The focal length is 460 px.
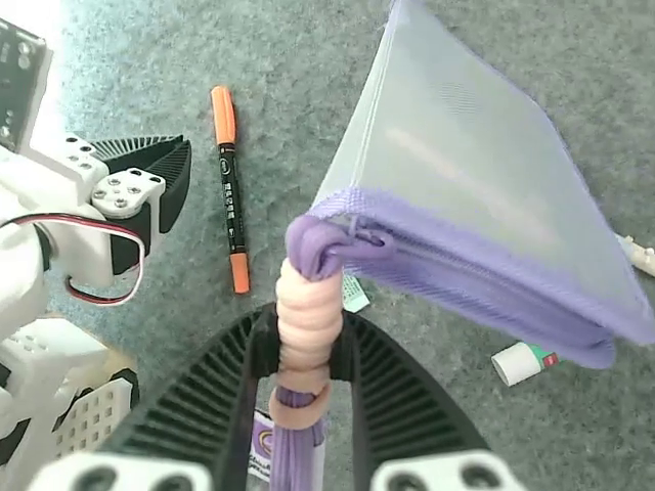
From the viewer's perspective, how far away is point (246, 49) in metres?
0.326

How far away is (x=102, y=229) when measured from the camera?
197 millimetres

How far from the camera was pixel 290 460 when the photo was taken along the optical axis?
0.128 meters

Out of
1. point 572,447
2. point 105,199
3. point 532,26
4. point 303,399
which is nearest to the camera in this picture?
point 303,399

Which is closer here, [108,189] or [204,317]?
[108,189]

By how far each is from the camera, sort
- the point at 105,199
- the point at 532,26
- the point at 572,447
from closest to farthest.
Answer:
1. the point at 105,199
2. the point at 572,447
3. the point at 532,26

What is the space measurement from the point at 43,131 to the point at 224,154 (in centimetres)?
13.7

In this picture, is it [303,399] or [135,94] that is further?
[135,94]

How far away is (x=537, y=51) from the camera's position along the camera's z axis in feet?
1.029

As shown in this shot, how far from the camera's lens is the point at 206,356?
10.4 cm

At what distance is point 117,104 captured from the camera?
0.326m

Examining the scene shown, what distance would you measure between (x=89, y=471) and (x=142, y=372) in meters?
0.253

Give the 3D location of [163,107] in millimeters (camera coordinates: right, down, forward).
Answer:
(-121, -97, 324)

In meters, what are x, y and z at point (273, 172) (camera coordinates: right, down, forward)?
(-0.043, -0.050, 0.313)

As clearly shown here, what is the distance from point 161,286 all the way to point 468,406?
212 mm

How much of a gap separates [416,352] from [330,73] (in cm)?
19.7

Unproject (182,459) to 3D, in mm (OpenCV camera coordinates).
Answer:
(-25, 35, 76)

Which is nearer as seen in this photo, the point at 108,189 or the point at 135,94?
the point at 108,189

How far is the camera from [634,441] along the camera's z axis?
27.9cm

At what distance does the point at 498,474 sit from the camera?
7.4cm

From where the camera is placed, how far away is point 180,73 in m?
0.326

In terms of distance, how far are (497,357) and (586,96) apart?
0.599 ft

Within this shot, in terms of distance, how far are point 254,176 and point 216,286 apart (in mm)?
79
